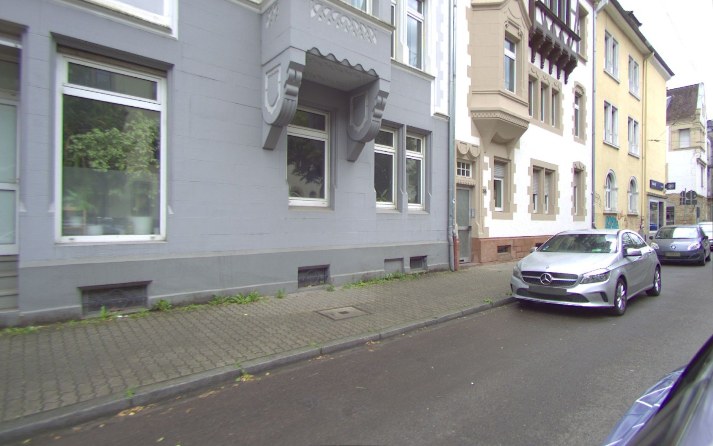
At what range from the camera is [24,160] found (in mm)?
4658

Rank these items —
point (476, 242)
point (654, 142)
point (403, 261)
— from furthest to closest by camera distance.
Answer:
point (654, 142)
point (476, 242)
point (403, 261)

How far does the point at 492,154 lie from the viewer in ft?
38.9

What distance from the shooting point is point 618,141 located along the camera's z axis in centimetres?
2056

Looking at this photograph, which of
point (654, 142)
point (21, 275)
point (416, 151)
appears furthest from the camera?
point (654, 142)

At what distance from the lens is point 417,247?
9.36 meters

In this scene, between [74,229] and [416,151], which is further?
[416,151]

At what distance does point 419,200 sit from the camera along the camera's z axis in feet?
33.4

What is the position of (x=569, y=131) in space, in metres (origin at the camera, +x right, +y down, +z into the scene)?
(9.42, -3.64, 15.92)

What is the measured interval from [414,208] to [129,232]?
21.4ft

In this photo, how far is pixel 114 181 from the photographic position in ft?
18.1

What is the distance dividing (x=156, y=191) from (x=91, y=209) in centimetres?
90

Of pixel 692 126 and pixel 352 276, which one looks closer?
pixel 352 276

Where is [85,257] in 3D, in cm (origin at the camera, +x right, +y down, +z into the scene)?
(-362, 51, 501)

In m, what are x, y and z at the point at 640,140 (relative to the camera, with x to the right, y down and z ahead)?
(18.41, -4.81, 23.47)

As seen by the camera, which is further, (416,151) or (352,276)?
(416,151)

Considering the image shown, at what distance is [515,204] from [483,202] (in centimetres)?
209

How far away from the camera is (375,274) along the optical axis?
8399 mm

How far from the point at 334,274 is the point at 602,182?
1740 cm

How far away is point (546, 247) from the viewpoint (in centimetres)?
780

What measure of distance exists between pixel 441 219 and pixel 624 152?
1755 cm

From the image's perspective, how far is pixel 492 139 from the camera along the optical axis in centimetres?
1193

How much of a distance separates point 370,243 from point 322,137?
2.49 meters
